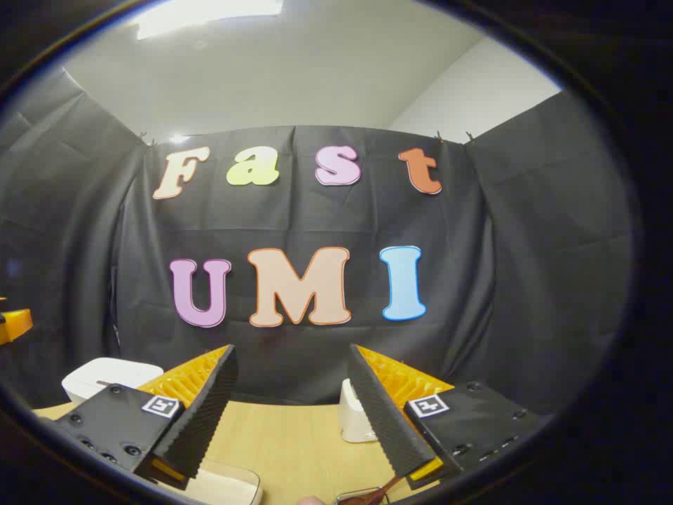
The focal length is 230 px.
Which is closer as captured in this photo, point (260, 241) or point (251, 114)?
point (260, 241)

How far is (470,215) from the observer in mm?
887

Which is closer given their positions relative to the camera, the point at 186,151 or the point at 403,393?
the point at 403,393

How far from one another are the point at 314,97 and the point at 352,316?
2197mm

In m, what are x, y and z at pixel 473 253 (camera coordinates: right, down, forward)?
(0.602, 0.001, 0.846)

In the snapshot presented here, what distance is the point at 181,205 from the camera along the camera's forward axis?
2.588 feet

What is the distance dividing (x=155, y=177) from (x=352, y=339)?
4.065 feet

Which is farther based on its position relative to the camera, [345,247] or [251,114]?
[251,114]

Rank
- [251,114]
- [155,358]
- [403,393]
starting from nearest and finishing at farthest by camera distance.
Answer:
[403,393]
[155,358]
[251,114]

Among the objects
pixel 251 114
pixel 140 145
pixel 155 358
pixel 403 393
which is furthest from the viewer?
pixel 251 114

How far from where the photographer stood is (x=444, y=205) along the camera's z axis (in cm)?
92.4

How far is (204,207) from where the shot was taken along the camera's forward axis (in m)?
0.80

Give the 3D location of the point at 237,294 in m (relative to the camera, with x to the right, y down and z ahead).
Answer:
(-0.358, 0.177, 0.746)

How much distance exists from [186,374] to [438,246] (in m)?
0.94

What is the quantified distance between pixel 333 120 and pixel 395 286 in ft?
7.34

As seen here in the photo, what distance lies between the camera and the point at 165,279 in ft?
2.36

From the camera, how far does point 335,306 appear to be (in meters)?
0.78

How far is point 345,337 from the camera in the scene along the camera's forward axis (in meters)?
0.76

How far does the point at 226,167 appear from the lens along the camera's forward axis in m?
0.86

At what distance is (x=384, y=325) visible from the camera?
78.7 centimetres

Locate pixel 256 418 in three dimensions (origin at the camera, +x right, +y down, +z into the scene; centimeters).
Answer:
(-21.9, 58.8, 48.0)

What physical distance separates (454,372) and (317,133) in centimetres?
139.0

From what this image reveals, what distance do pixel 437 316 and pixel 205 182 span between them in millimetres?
1166
